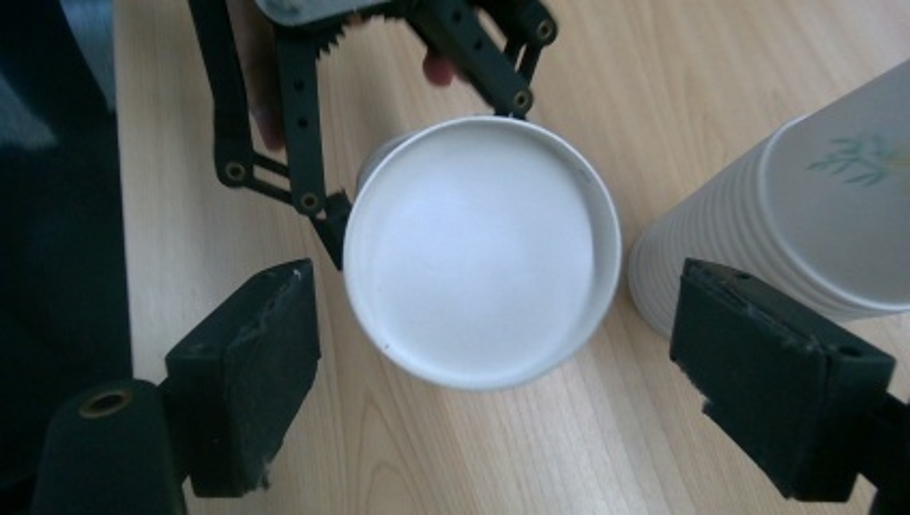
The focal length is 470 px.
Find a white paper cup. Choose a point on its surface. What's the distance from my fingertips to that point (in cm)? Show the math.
Where the fingertips would meet: pixel (491, 284), depth: about 11.2 cm
White paper cup: pixel (483, 241), depth: about 10.6 cm
Ahead = object depth - fingertip depth = 10.6 - 11.2 = -0.6 cm
Right of the fingertips: about -0.2 cm
Down from the fingertips: about -1.0 cm
Straight-line distance = sqrt(ahead^2 + right^2 + down^2) = sqrt((-0.6)^2 + (-0.2)^2 + (-1.0)^2) = 1.2 cm
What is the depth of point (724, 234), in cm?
17.2
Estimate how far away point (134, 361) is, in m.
0.212
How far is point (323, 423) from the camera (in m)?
0.210
